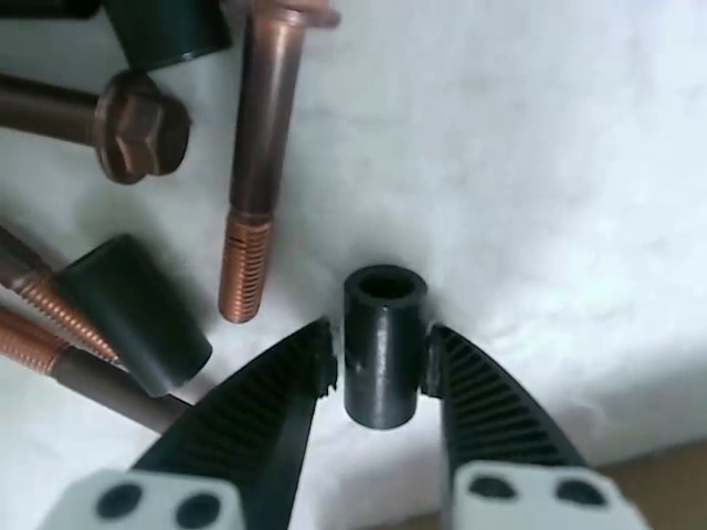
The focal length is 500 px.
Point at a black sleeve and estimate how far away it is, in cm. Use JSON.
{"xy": [383, 332], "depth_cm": 10.9}
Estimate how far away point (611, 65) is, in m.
0.095
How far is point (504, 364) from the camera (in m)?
0.127
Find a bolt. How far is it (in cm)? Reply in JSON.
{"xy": [256, 166], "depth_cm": 9.9}
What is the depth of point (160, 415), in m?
0.135
